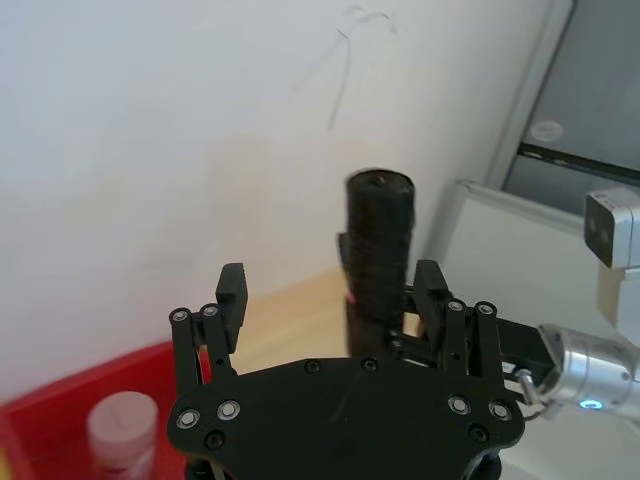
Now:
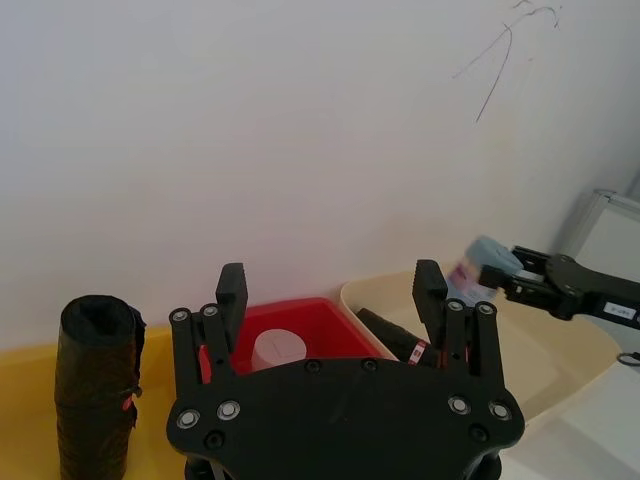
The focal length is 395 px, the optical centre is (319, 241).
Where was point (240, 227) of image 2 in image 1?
[51, 282]
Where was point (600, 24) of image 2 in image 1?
[434, 30]
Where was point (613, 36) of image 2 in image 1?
[447, 41]
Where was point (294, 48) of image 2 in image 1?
[79, 66]
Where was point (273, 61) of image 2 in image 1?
[52, 83]
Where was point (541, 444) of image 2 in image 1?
hidden
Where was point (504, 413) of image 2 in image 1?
on the gripper
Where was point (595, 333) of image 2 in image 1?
hidden
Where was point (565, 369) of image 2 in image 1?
hidden
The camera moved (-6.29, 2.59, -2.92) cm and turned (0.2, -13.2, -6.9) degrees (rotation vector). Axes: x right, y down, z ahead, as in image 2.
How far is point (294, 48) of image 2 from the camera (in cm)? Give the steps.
Same point in image 1: (79, 66)
Lens distortion: small
Without the rotation = (79, 66) rotated by (-0.2, 13.2, 6.9) degrees = (210, 65)
Disparity in x = 210 − 294 = -84 px
Pixels from centre = 210 − 319 = -109 px
Depth = (focal length × move right − pixels from centre × move ahead) ÷ disparity = (395 × (-6.29) − (-109) × (-2.92)) ÷ (-84) = (-2484.55 − 318.28) ÷ (-84) = -2802.83 ÷ (-84) = 33.4 cm
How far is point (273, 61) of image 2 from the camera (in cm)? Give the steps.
Same point in image 1: (52, 83)
Lens distortion: small
Without the rotation = (52, 83) rotated by (-0.2, 13.2, 6.9) degrees = (186, 79)
Disparity in x = 186 − 273 = -87 px
Pixels from centre = 186 − 319 = -133 px
Depth = (focal length × move right − pixels from centre × move ahead) ÷ disparity = (395 × (-6.29) − (-133) × (-2.92)) ÷ (-87) = (-2484.55 − 388.36) ÷ (-87) = -2872.91 ÷ (-87) = 33.0 cm
